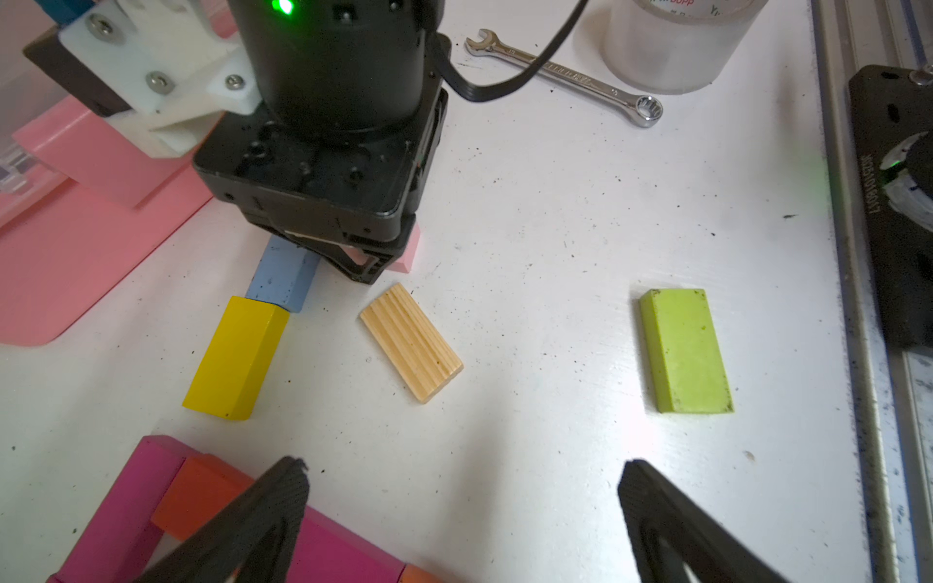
Is the gripper going to be short of the blue block at pixel column 286, row 268 even after moving 5 centimeters in the direction it points?
A: Yes
B: No
-> A: Yes
How far off is the yellow block at pixel column 241, row 351 from the hand's fingertips?
A: 23 centimeters
B: 15 centimeters
C: 36 centimeters
-> B: 15 centimeters
The blue block at pixel column 286, row 268, left or right of the fingertips, and how much?
A: right by 11 centimeters
B: left by 11 centimeters
-> B: left by 11 centimeters
I need the offset from my fingertips to the small wrench along my own left/right, up/down and forward/back axes.
A: left by 13 centimeters, down by 9 centimeters, forward by 20 centimeters
B: right by 13 centimeters, down by 9 centimeters, forward by 20 centimeters
C: right by 13 centimeters, up by 9 centimeters, forward by 20 centimeters
D: left by 13 centimeters, up by 9 centimeters, forward by 20 centimeters
-> C: right by 13 centimeters, up by 9 centimeters, forward by 20 centimeters
Hand frame: the blue block at pixel column 286, row 268's up/down offset from the tool axis? Round it.
-> up by 1 centimeter
